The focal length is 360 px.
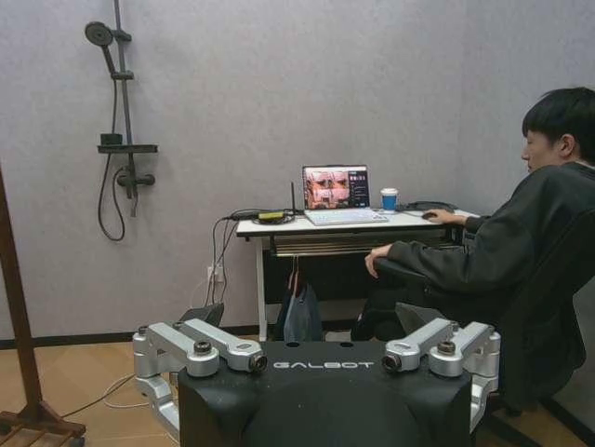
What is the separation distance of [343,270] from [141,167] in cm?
121.7

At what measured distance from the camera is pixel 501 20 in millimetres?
1677

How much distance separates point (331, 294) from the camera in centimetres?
195.7

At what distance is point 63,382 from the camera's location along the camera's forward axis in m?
1.74

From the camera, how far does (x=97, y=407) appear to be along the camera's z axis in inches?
61.41

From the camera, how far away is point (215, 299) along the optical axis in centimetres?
212.1

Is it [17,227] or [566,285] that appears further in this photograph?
[17,227]

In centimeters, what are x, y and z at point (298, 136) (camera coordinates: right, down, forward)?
(2.8, -48.9, 200.0)

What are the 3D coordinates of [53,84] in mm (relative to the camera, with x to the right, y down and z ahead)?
(-1226, -721, 1838)

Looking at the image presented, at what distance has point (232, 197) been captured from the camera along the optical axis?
2029mm

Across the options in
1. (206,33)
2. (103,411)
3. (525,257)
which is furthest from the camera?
(206,33)

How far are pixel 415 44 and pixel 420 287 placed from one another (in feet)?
4.94

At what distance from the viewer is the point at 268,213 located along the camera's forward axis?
172.9 cm

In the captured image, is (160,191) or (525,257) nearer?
(525,257)

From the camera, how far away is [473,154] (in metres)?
1.94

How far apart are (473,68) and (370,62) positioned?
1.772 feet

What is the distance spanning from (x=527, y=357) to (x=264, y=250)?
122.1 centimetres

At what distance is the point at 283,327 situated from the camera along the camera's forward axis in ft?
4.91

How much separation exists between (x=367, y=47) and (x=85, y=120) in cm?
154.2

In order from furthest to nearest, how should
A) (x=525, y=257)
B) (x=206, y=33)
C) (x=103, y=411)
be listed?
1. (x=206, y=33)
2. (x=103, y=411)
3. (x=525, y=257)

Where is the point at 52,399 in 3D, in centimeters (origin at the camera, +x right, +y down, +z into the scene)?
(-107.7, 77.4, 160.8)

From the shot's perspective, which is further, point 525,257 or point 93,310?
point 93,310

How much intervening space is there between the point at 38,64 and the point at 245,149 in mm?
1112
